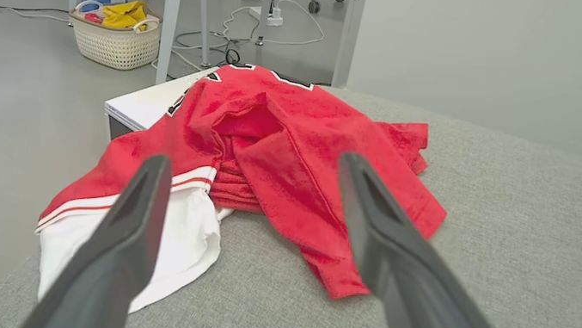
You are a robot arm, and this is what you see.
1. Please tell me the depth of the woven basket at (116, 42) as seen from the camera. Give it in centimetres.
128.2
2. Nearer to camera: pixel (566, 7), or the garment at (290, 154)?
garment at (290, 154)
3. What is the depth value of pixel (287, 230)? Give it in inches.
12.0
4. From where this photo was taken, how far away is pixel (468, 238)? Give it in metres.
0.337
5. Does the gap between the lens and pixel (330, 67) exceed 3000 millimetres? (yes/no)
no
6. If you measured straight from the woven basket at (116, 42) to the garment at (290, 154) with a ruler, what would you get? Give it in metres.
1.197
